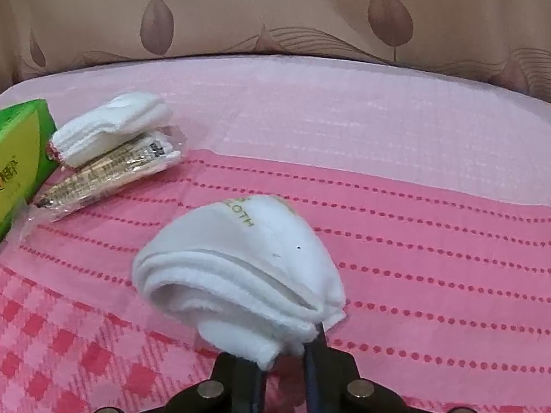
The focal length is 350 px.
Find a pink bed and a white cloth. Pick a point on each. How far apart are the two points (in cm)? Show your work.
Pink bed: pixel (453, 171), depth ≈ 21.2 cm
White cloth: pixel (243, 268), depth ≈ 10.1 cm
Offset in the image plane ≈ 13.7 cm
Depth offset = 21.2 - 10.1 = 11.1 cm
Total distance = √(offset in the image plane² + depth offset²) = √(13.7² + 11.1²) = 17.6 cm
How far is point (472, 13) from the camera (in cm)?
26.0
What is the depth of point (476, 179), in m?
0.21
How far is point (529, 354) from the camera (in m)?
0.12
